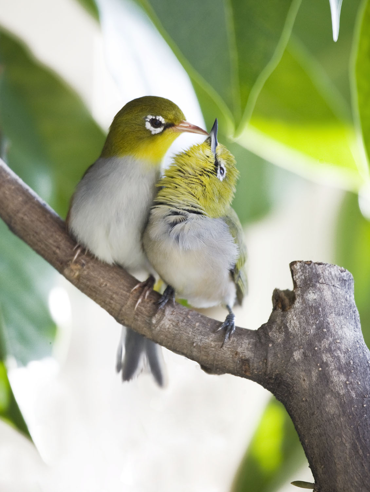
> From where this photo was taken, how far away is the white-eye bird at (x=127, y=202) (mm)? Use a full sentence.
The estimated depth of the white-eye bird at (x=127, y=202) from the camera is 232 millimetres.
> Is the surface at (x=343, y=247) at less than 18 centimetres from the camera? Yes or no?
no
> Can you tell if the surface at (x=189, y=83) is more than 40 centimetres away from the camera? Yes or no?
no
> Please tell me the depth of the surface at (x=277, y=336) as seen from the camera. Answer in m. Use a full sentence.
In this image, the depth of the surface at (x=277, y=336) is roughly 0.209 metres.
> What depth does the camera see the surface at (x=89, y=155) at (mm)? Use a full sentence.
The camera sees the surface at (x=89, y=155) at a depth of 286 millimetres.
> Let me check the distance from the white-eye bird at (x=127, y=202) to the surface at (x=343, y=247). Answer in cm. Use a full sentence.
The segment joining the white-eye bird at (x=127, y=202) and the surface at (x=343, y=247) has a length of 11.7 centimetres.
